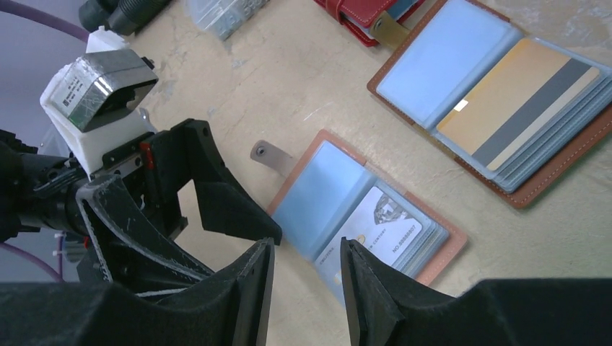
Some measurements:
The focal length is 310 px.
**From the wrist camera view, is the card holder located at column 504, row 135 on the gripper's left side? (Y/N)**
N

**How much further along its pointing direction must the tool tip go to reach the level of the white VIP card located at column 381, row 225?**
Approx. 5.6 centimeters.

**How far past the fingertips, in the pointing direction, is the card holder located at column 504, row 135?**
I'd say 8.2 centimeters.

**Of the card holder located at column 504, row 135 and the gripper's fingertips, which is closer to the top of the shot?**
The card holder located at column 504, row 135 is closer to the top edge than the gripper's fingertips.

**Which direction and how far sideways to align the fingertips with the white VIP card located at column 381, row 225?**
It's 5.6 centimeters to the right.

